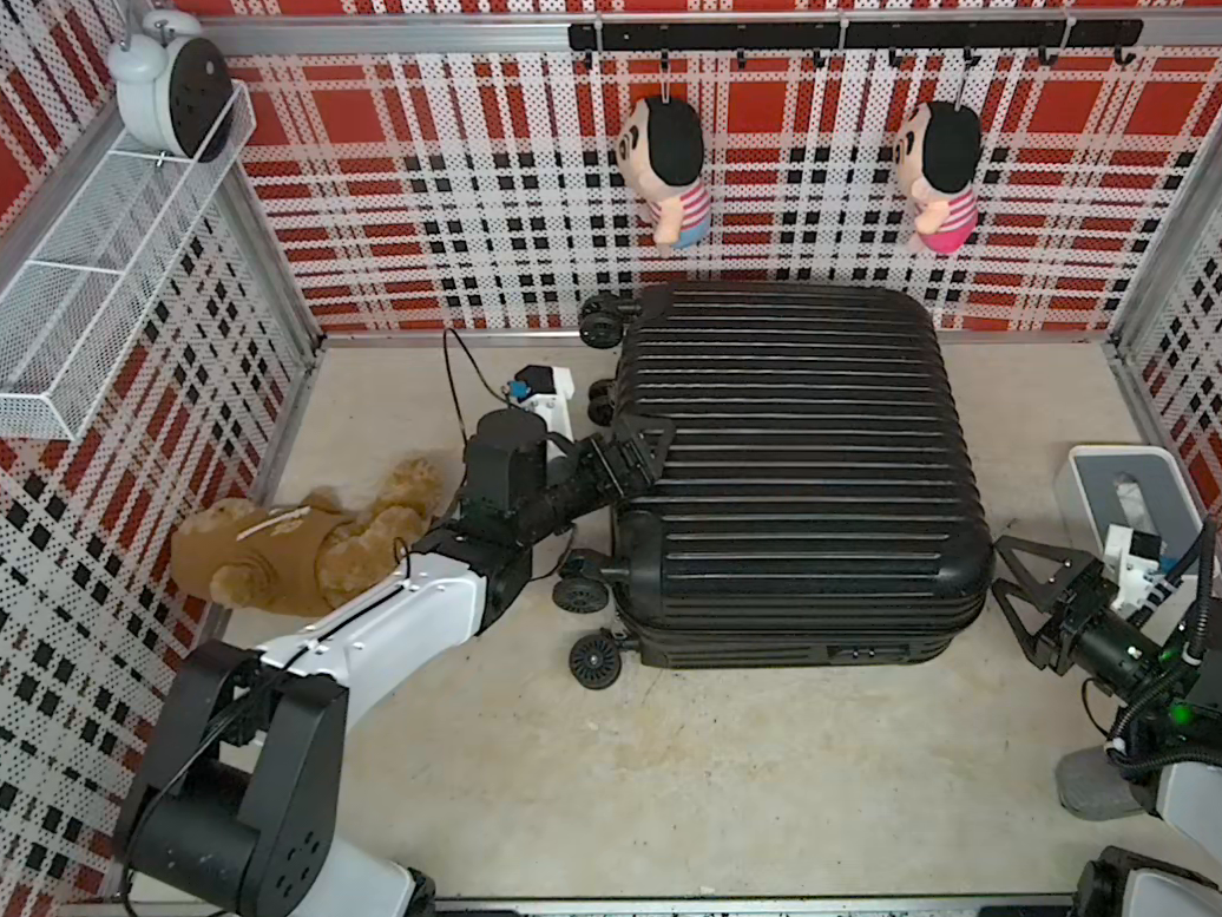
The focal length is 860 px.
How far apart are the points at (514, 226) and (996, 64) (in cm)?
62.4
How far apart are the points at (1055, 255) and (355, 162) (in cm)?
92.5
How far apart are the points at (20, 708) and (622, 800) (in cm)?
53.1
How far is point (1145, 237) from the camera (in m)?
1.157
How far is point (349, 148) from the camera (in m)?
1.047
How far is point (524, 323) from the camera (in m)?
1.287
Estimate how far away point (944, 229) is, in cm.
101.0
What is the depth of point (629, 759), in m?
0.865
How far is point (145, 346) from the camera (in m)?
0.917
